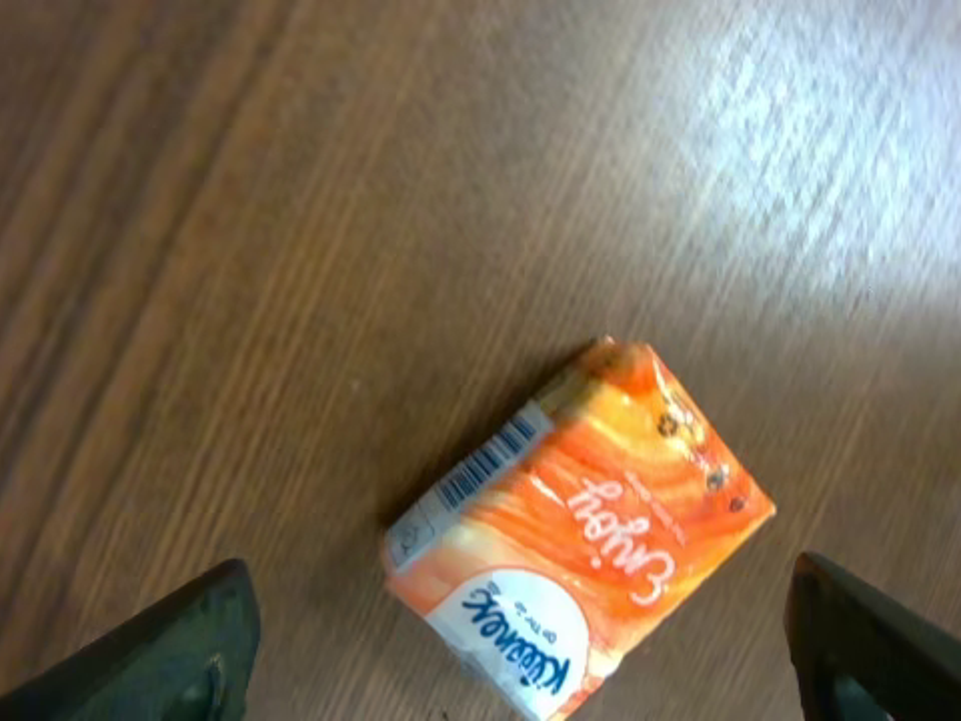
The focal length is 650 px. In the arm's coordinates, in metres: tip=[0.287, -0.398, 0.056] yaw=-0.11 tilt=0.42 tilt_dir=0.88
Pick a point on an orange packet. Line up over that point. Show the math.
Orange packet: at (557, 543)
Spot straight below the gripper: (477, 509)
Error right in the picture ≈ 0.016 m
Error up in the picture ≈ -0.008 m
Picture right, in the arm's axes = (cos(yaw), sin(yaw)) = (cos(-0.11), sin(-0.11)) = (0.994, -0.110)
Picture up, in the arm's axes = (-sin(yaw), cos(yaw)) = (0.110, 0.994)
Move = error right × picture right + error up × picture up = 0.016 × (0.994, -0.110) + (-0.008) × (0.110, 0.994) = (0.015, -0.010) m
New position = tip + move = (0.287, -0.398) + (0.015, -0.010) = (0.302, -0.408) m
Distance to move = √(0.015² + (-0.010)²) = 0.018 m
Already lined up (within 0.02 m)? 0.018 < 0.02, so yes
